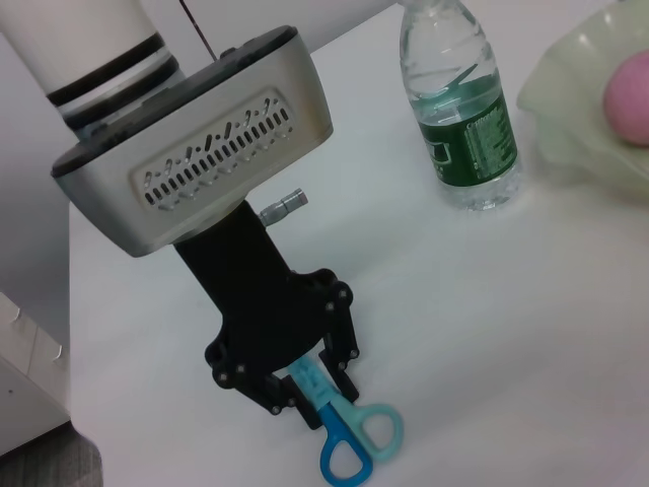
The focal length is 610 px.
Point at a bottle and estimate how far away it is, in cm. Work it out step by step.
Position in the image: (461, 111)
Endpoints: (413, 112), (502, 91)
Span in pixels = √((502 − 413)² + (112 − 91)²) = 91 px
True span ≈ 5.8 cm
Distance from the camera = focal length × true span ÷ span in pixels = 610 × 5.8 ÷ 91 = 38.9 cm
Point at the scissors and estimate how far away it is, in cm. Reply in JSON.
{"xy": [350, 447], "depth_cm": 35.4}
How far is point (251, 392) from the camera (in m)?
0.332
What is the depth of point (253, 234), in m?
0.296
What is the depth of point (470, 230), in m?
0.444
